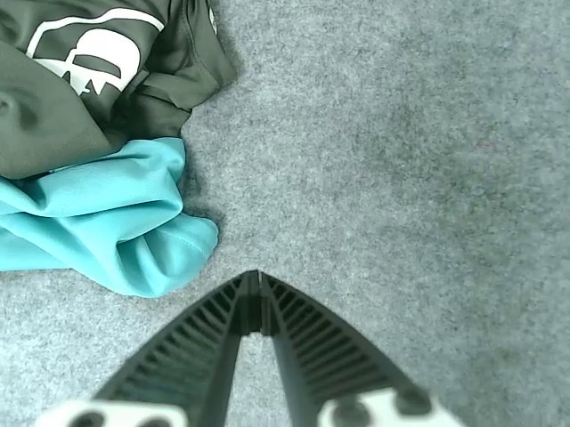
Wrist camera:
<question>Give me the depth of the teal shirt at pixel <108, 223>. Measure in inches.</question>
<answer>9.1in</answer>
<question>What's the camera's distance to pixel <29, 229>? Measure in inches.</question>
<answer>9.6in</answer>
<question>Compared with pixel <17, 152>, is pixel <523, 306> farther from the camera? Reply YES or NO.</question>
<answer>YES</answer>
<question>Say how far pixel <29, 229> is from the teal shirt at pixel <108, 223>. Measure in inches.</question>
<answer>2.1in</answer>
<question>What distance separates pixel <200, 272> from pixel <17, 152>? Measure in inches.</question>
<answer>5.1in</answer>
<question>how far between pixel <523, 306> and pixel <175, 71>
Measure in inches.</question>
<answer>10.7in</answer>
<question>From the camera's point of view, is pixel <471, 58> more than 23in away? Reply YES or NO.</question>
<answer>NO</answer>
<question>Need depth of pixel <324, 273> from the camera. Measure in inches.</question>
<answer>10.7in</answer>
